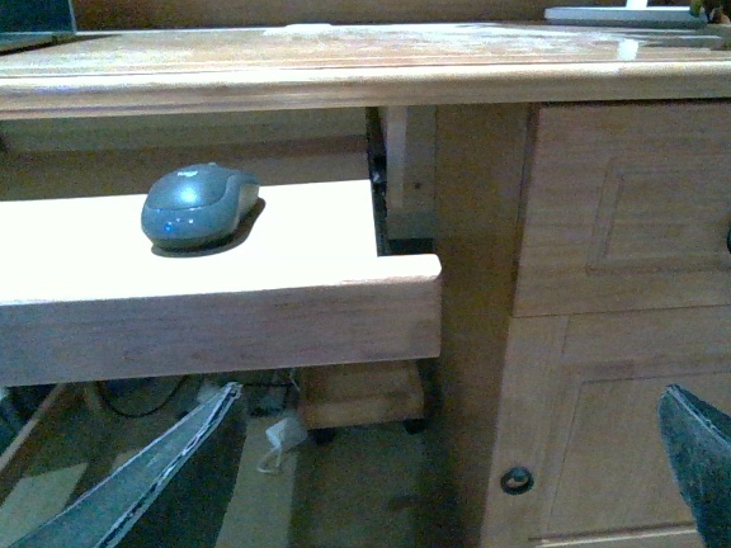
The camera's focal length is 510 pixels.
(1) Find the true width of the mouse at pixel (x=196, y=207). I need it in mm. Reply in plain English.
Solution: To grasp the mouse at pixel (x=196, y=207), the gripper must open about 63 millimetres.
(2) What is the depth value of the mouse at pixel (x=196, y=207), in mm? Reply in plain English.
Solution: The distance from the camera to the mouse at pixel (x=196, y=207) is 270 millimetres.
